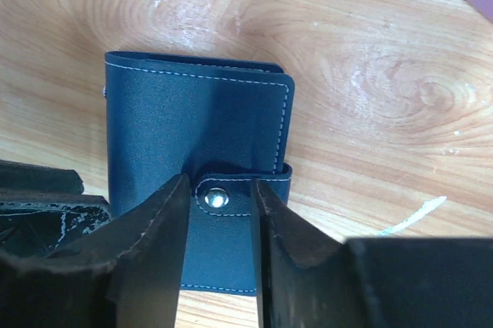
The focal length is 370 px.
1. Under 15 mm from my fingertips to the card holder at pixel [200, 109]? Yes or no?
no
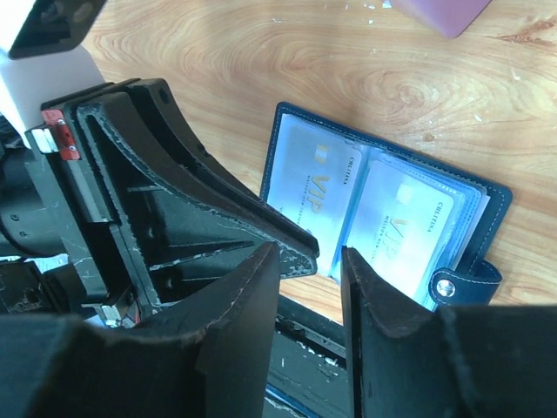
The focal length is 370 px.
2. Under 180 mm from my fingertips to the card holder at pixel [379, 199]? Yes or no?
yes
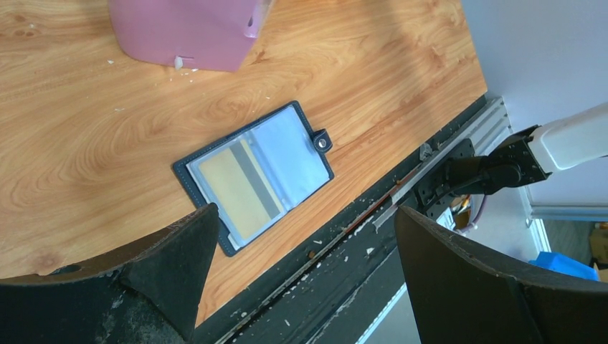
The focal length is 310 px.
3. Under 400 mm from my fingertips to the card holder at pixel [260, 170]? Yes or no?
yes
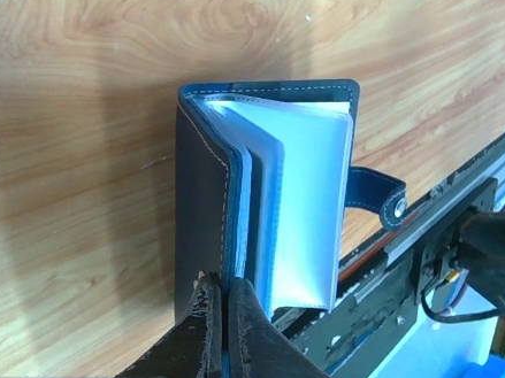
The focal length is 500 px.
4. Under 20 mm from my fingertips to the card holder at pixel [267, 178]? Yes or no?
no
